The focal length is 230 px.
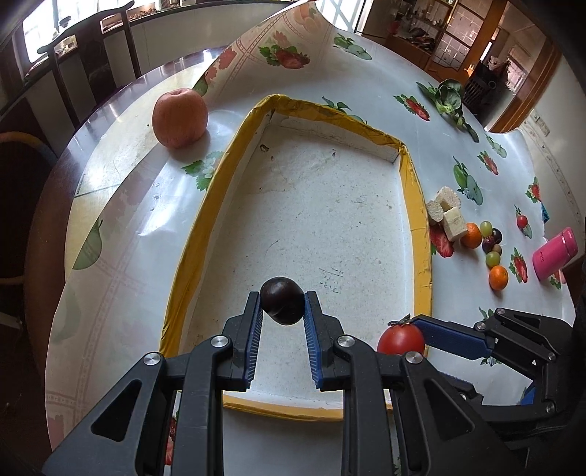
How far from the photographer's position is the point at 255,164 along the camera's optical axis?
9.01 inches

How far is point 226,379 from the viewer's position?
0.216 feet

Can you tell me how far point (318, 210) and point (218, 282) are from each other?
4.54 inches

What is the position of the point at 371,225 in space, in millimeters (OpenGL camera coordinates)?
(93, 16, -220)

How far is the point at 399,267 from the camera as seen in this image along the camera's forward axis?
0.20 meters

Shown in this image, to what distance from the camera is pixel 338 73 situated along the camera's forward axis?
30.8 centimetres

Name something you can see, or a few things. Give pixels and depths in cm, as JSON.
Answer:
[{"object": "desk", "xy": [121, 205], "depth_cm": 17.8}, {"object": "dark plum", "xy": [283, 300], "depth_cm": 11.0}]

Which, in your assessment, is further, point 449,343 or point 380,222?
point 380,222

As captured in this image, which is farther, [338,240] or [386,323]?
[338,240]

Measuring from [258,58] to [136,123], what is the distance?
0.23m

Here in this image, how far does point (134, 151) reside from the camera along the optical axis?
263 millimetres

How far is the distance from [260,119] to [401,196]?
0.18 metres

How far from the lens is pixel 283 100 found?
228 millimetres

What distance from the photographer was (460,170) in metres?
0.29

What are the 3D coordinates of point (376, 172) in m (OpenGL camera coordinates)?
(0.118, 0.084, -0.255)

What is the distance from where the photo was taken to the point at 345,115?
0.24m

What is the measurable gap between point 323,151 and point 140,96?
40.6 centimetres

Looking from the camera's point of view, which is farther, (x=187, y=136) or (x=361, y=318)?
(x=187, y=136)
